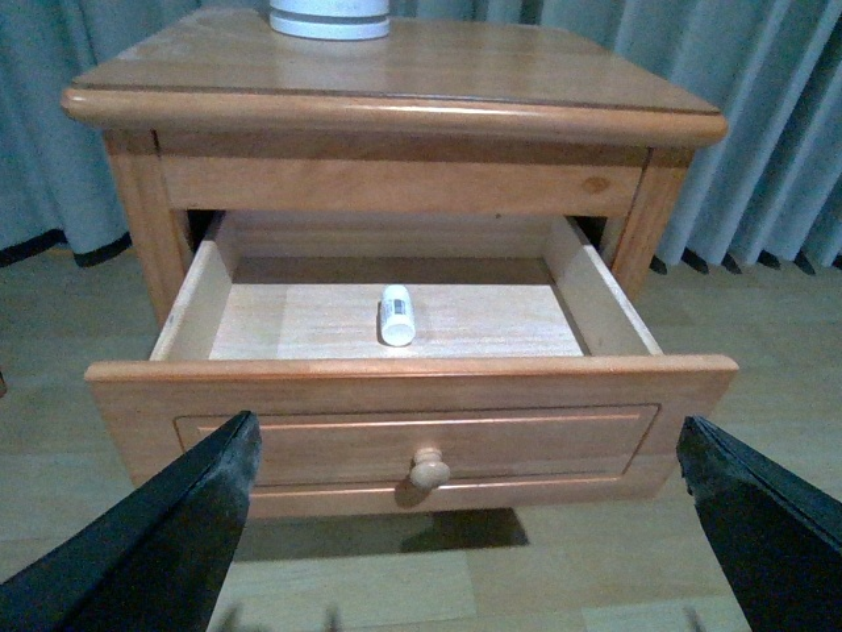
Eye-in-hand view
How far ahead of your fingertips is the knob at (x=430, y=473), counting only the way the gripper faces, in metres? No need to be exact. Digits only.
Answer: 0.15
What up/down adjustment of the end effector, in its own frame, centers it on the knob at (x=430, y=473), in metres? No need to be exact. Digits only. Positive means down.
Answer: 0.16
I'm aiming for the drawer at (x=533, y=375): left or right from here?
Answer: right
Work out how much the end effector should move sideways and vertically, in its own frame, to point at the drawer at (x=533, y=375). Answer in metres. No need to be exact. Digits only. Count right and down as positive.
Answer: 0.06, 0.10
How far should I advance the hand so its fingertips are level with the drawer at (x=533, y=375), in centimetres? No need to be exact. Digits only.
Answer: 16
